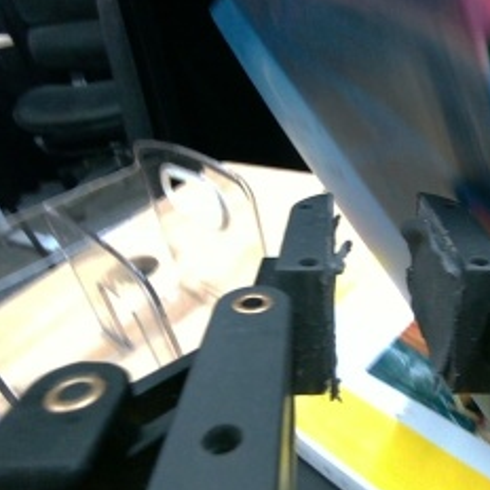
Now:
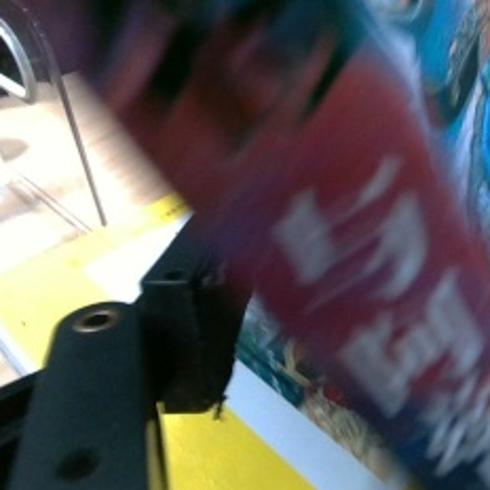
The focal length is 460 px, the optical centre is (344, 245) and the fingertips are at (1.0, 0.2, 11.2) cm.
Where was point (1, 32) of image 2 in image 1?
[200, 184]
